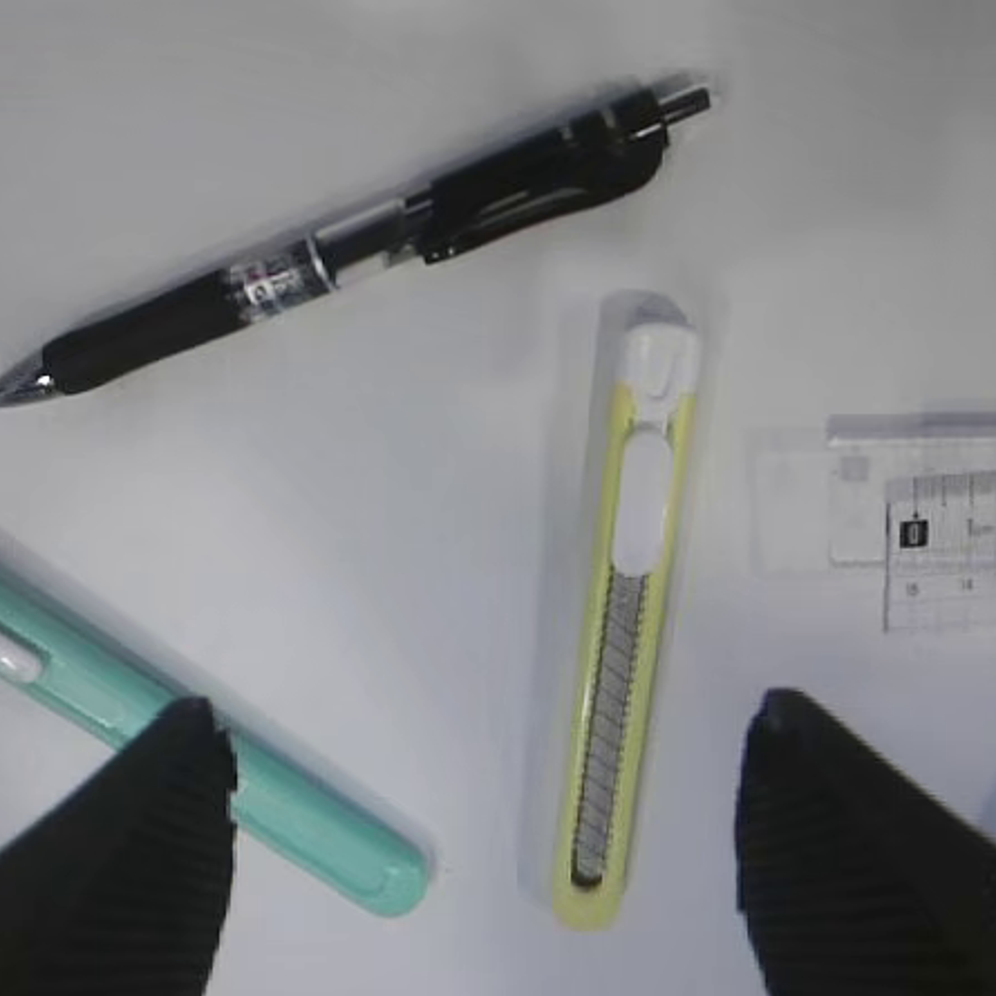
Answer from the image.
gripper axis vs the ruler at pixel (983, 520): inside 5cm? No
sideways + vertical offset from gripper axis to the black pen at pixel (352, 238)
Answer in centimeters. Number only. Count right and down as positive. -2.0, -3.2
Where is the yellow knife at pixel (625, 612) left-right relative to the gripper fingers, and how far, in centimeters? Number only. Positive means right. 3.1
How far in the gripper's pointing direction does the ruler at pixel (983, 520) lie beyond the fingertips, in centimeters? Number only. 7.5
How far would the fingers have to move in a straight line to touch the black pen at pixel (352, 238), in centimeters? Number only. 11.2
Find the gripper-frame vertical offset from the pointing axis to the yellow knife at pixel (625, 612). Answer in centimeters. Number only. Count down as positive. 3.7
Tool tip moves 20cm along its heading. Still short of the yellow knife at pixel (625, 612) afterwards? No
